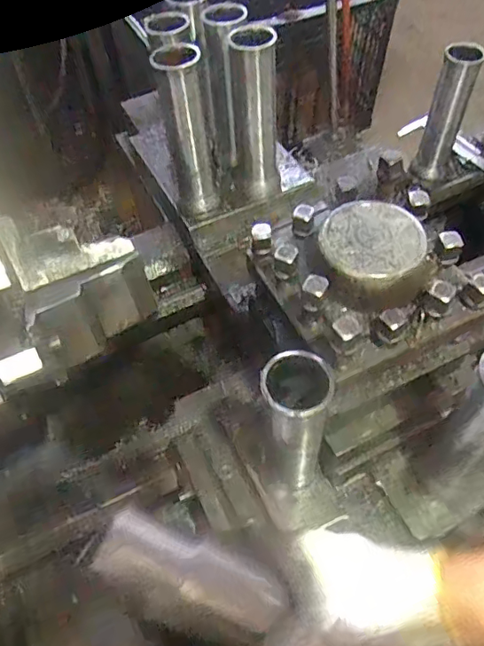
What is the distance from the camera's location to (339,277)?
387mm

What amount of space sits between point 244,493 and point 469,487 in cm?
21.3

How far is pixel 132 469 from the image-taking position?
55.0 centimetres

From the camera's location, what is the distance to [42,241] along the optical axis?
1.518 ft

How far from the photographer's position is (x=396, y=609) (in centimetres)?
28.9

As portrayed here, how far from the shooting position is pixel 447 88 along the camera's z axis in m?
0.681

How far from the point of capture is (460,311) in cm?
41.1

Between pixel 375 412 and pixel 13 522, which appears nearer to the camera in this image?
pixel 375 412

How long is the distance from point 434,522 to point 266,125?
455 millimetres

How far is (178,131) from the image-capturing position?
0.568 m

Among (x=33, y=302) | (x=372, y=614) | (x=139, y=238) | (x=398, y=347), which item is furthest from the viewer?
(x=139, y=238)

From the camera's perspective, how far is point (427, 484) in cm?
48.0

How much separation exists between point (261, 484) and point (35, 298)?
10.89 inches

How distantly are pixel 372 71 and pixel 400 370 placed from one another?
1.633 meters

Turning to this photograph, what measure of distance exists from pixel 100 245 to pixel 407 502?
37.2 centimetres

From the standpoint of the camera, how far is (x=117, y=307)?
468mm

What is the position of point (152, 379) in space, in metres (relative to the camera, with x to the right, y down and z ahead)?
(-0.129, 0.081, 0.740)

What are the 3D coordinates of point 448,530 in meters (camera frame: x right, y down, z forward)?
(0.187, 0.187, 0.462)

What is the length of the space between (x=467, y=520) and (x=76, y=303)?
0.397 metres

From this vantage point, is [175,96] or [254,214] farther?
[254,214]

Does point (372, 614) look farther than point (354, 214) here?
No

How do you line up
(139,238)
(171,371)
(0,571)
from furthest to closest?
1. (139,238)
2. (171,371)
3. (0,571)

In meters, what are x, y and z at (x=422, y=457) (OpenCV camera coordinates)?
(0.171, 0.127, 0.487)
